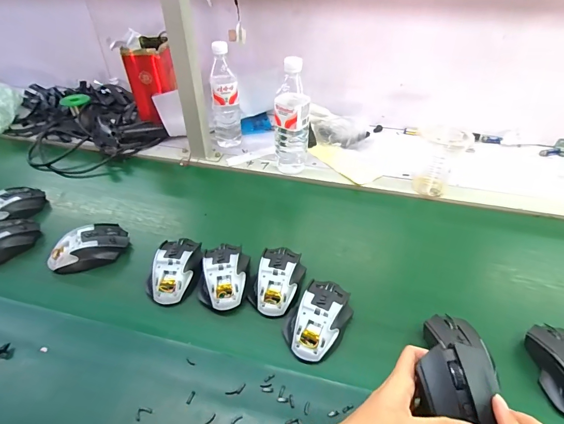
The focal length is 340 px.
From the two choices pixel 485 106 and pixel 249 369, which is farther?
pixel 485 106

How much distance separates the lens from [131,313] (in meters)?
0.485

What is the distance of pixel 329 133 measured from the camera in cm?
80.7

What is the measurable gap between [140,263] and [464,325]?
0.478 metres

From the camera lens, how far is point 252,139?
0.873 metres

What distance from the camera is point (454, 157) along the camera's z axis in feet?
2.577

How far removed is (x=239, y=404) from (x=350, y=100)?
0.758m

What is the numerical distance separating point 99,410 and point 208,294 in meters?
0.176

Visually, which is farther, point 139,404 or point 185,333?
point 185,333

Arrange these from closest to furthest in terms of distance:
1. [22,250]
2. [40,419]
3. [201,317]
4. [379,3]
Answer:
[40,419] → [201,317] → [22,250] → [379,3]

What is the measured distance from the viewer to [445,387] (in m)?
0.285

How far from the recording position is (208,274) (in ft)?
1.571

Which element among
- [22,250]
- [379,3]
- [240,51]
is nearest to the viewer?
[22,250]

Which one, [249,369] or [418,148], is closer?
[249,369]

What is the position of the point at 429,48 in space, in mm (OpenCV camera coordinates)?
(341, -379, 782)

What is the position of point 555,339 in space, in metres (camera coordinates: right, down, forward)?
(0.336, 0.156, 0.414)

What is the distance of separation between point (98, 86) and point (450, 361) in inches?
41.95

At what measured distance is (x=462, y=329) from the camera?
42.3cm

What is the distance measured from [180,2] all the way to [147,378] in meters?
0.576

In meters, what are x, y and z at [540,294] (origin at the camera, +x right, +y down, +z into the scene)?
(0.383, 0.122, 0.500)

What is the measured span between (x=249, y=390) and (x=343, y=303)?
15.8 cm

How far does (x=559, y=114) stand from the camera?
79.1cm

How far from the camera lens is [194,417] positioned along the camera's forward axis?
36.5 centimetres
